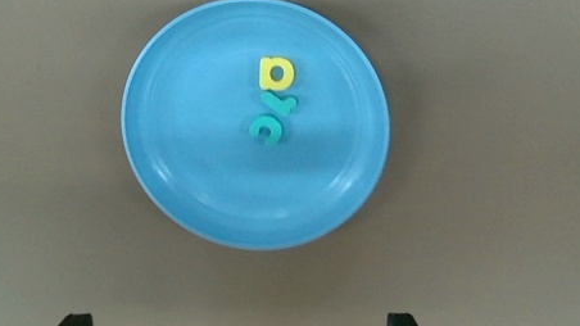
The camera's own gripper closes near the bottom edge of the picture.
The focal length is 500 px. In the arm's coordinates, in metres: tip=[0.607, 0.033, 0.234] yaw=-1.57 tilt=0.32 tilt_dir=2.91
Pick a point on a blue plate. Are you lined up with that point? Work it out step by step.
Blue plate: pixel (202, 125)
Going straight down, the gripper lands at: (281, 102)
Offset right in the image ≈ -0.062 m
Offset up in the image ≈ -0.021 m
Image right, in the arm's axes = (cos(yaw), sin(yaw)) = (cos(-1.57), sin(-1.57)) = (0.001, -1.000)
Image up, in the arm's axes = (-sin(yaw), cos(yaw)) = (1.000, 0.001)
Move = offset right × image right + offset up × image up = -0.062 × (0.001, -1.000) + (-0.021) × (1.000, 0.001) = (-0.021, 0.062) m
Target = tip + move = (0.607, 0.033) + (-0.021, 0.062) = (0.586, 0.095) m
Distance to move = √((-0.021)² + 0.062²) = 0.065 m
Lined up (within 0.02 m)? 0.065 ≥ 0.02, so no
